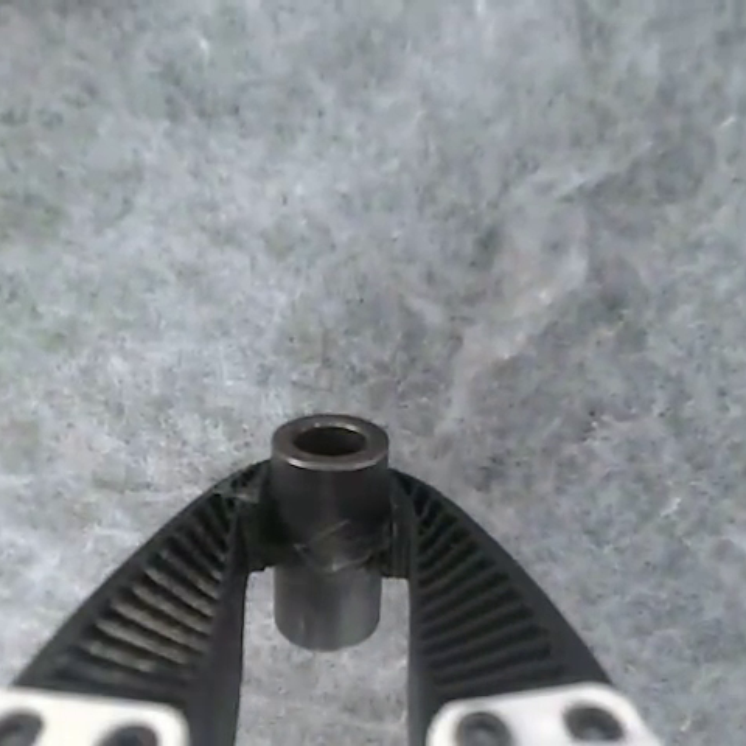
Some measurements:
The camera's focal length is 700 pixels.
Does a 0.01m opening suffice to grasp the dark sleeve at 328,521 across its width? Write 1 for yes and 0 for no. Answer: 0
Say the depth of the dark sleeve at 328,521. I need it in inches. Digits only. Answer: 4.3
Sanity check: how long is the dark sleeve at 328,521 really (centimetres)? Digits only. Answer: 3.9
